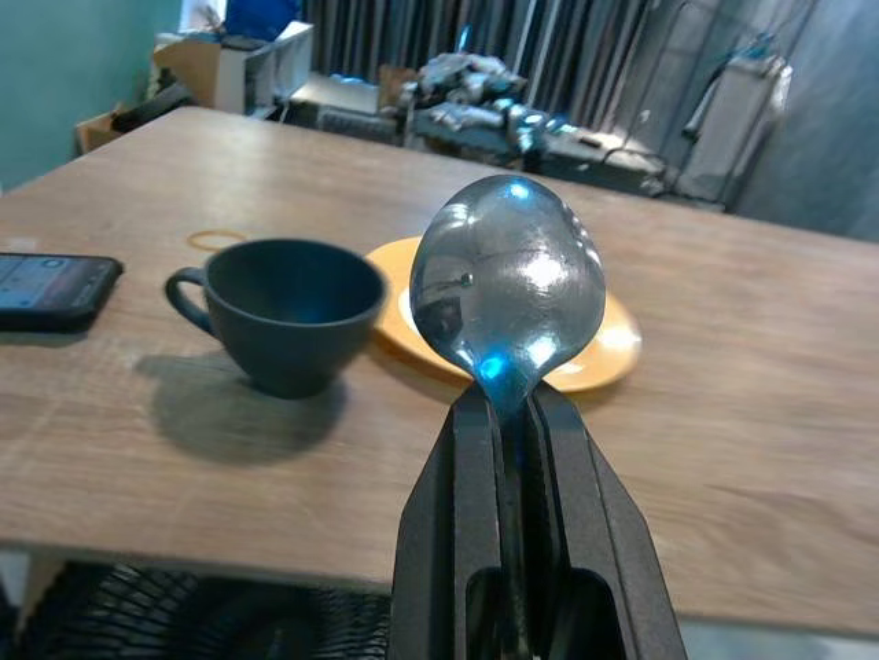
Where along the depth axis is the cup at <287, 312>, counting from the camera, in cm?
33.1 centimetres, roughly.
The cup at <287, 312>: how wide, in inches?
Somewhere near 3.7 inches.
